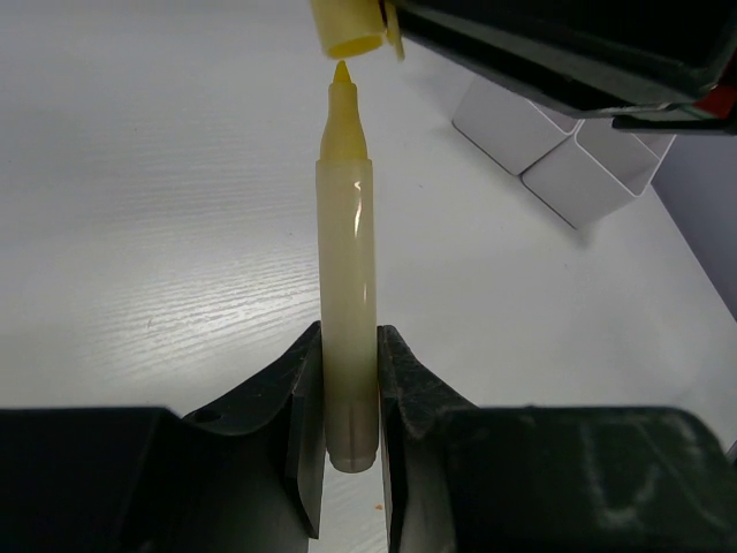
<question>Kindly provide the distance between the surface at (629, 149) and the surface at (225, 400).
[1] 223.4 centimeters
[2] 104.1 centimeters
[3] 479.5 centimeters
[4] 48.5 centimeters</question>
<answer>[4]</answer>
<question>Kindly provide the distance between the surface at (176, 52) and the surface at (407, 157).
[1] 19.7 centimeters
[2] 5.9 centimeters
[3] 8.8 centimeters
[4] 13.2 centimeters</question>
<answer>[1]</answer>
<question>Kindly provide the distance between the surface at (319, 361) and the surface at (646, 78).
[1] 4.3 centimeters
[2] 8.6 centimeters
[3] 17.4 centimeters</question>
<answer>[2]</answer>
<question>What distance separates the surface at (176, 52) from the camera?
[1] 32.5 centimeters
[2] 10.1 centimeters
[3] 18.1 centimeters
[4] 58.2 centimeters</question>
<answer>[1]</answer>
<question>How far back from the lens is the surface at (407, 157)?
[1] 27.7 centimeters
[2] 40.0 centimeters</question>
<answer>[2]</answer>
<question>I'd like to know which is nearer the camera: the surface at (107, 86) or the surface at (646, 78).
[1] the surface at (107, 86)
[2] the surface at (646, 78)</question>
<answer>[2]</answer>
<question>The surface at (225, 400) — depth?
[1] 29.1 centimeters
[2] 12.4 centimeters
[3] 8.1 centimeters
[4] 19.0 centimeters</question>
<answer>[3]</answer>
